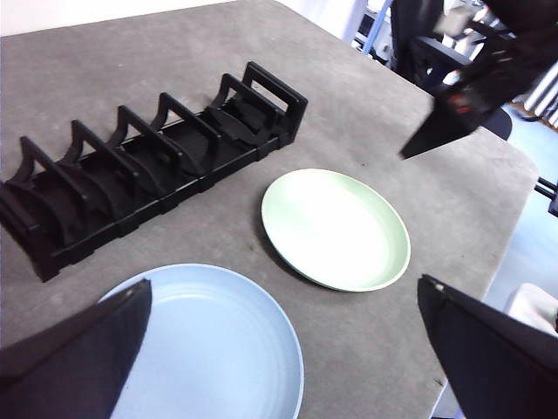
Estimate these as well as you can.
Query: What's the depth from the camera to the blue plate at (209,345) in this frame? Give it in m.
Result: 0.377 metres
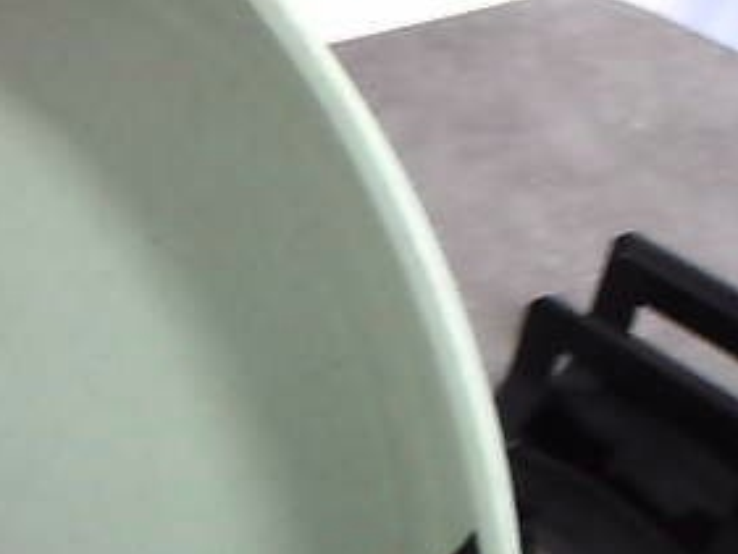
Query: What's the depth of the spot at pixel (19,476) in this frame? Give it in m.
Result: 0.175 metres
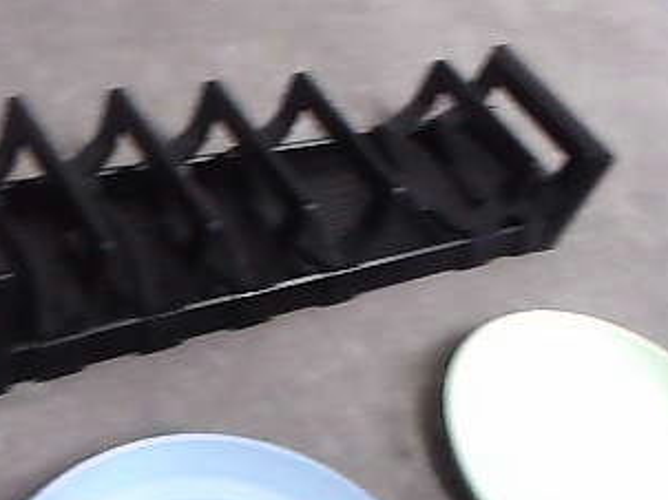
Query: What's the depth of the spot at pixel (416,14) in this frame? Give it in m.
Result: 0.855 metres
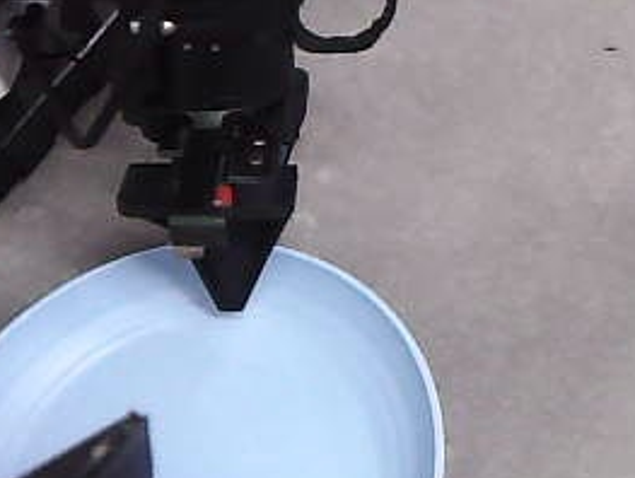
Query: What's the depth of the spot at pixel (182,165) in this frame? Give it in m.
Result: 0.433 metres
